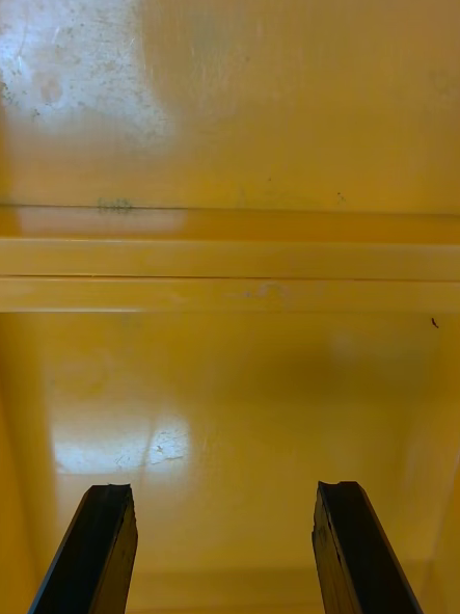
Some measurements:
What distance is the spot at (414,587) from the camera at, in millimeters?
Its depth is about 326 mm.

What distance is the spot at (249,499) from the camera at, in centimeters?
It's about 28.4 cm away.

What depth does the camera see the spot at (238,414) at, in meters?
I'd say 0.261 m.

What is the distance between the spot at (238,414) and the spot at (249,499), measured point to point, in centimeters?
My estimate is 7.1 cm.

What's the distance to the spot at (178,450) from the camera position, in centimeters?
Looks like 26.7 cm.

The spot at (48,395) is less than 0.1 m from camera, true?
No.

